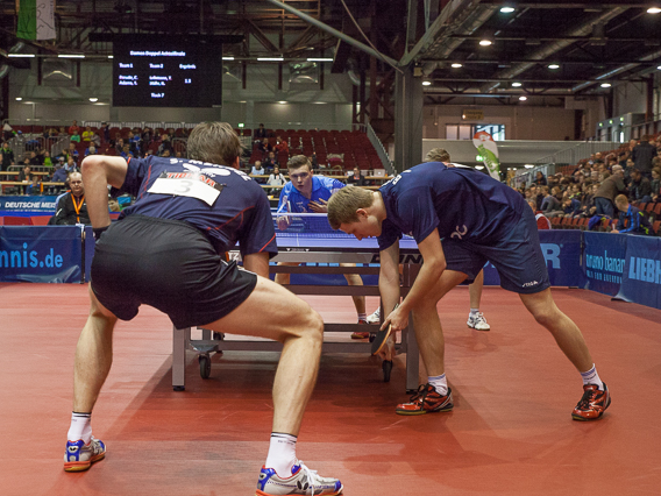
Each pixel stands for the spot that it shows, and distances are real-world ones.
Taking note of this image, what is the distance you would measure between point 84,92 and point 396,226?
35.4 m

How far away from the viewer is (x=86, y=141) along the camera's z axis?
93.0 feet

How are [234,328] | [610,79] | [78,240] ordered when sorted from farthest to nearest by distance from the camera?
[610,79] > [78,240] > [234,328]

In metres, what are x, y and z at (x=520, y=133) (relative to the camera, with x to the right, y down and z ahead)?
(10.47, -6.31, 41.01)

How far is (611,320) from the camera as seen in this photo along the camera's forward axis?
8.07m

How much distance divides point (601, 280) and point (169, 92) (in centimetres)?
1702

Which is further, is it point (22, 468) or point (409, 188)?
point (409, 188)

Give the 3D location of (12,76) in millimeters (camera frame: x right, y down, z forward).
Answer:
(-15762, -8499, 36028)

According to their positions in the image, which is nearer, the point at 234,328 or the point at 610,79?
the point at 234,328

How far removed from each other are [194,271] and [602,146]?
3348cm

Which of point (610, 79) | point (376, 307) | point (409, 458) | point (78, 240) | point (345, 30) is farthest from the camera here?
point (610, 79)

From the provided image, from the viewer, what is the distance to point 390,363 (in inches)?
195

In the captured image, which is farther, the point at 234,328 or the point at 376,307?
the point at 376,307

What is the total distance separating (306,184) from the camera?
6.28m

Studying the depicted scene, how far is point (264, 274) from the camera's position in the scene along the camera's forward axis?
3062 millimetres

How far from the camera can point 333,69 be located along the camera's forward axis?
32518 millimetres

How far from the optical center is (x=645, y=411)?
14.2 feet

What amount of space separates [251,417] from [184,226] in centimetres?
166

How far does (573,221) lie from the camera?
58.6 feet

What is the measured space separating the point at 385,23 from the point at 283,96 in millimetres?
12643

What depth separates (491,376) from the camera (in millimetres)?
5274

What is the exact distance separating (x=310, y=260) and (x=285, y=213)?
1.67 metres

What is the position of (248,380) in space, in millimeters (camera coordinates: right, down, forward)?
(-566, 910, 5040)
